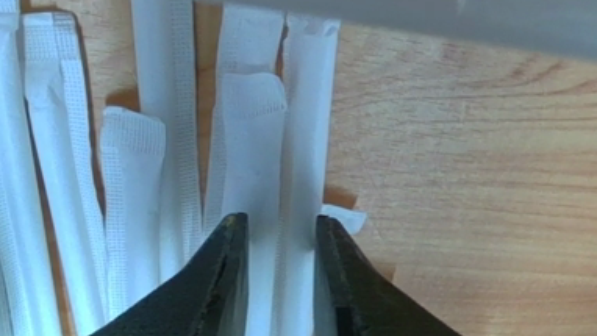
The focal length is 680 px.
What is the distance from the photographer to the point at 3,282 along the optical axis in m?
0.156

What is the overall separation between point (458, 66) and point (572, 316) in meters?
0.088

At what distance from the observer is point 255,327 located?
17.2 cm

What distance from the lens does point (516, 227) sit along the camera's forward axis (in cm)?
17.6

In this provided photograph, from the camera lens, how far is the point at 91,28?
5.34 inches

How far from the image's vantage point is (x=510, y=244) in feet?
0.585

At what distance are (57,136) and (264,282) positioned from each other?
6.1 cm

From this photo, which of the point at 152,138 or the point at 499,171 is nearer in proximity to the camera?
the point at 152,138

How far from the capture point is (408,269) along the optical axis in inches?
6.97

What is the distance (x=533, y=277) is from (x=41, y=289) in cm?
12.7

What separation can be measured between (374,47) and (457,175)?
0.132 ft

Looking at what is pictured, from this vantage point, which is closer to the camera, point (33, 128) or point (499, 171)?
point (33, 128)

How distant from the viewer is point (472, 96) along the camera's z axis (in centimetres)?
15.6

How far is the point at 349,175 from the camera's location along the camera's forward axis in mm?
161

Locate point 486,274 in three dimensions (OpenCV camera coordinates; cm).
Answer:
(5.0, 2.8, 18.2)

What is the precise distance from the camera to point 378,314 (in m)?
0.092

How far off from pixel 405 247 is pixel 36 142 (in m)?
0.092

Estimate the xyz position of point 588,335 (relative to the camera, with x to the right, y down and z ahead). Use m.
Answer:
(0.084, 0.049, 0.198)

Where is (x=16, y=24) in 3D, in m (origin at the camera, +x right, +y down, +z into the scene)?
(-0.055, -0.028, 0.129)

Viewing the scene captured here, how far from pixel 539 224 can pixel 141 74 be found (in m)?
0.108
